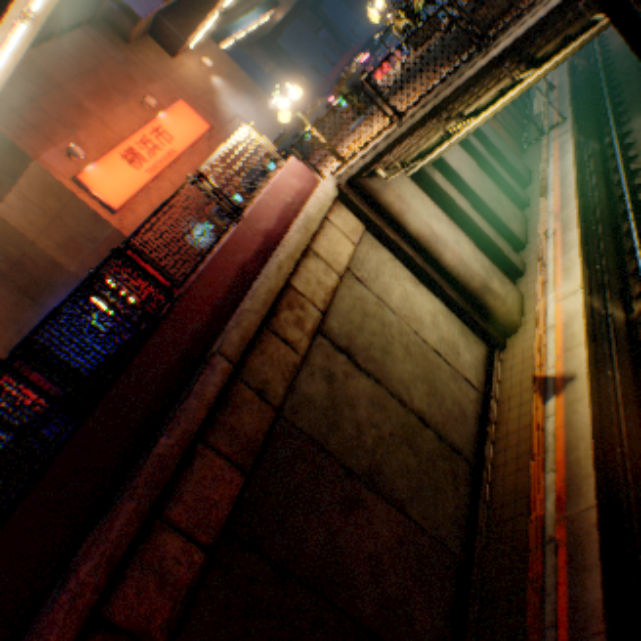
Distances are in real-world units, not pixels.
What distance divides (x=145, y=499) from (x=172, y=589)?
3.62ft

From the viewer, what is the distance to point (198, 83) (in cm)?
2631

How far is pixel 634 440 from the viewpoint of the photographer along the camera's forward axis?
12109 mm

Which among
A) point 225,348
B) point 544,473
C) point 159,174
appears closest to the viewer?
point 225,348

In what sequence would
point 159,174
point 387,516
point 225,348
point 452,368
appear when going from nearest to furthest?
point 225,348 < point 387,516 < point 452,368 < point 159,174

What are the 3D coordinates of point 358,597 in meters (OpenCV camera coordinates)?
(0.68, 4.07, 10.27)

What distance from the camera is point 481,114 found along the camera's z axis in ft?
46.8

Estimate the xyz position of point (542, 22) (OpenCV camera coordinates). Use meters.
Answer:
(4.28, -5.76, 10.88)

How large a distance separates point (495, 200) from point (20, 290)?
16907 millimetres

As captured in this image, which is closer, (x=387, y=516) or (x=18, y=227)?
(x=387, y=516)

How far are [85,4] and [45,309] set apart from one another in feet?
38.1

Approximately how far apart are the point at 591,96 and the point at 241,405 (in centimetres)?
2328

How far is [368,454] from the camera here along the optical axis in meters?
11.6

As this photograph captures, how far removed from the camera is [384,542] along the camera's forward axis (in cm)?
1101

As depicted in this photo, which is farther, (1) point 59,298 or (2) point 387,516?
(1) point 59,298

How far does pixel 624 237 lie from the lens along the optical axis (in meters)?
16.9

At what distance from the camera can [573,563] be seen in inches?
406

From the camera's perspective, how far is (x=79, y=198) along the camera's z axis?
20.4 m

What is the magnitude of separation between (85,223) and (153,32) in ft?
32.1

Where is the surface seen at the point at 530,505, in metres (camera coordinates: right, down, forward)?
(3.96, 3.35, 11.81)

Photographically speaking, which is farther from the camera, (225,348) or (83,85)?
(83,85)

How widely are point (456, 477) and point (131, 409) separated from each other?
21.8 feet

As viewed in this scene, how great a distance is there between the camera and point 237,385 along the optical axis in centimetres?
1042
